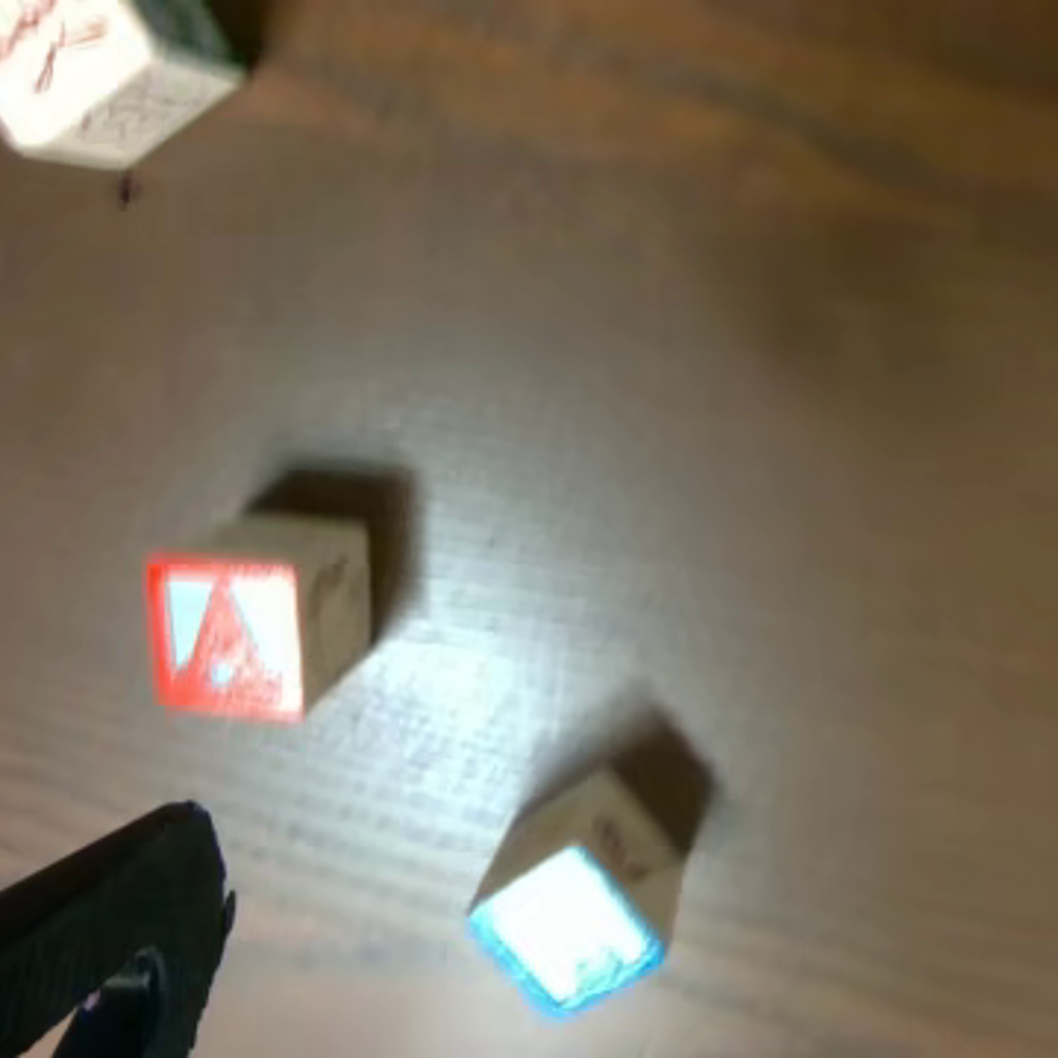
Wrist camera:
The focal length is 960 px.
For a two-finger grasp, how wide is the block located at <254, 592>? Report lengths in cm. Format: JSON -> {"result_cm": 3.9}
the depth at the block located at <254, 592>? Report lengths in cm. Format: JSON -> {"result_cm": 17.0}
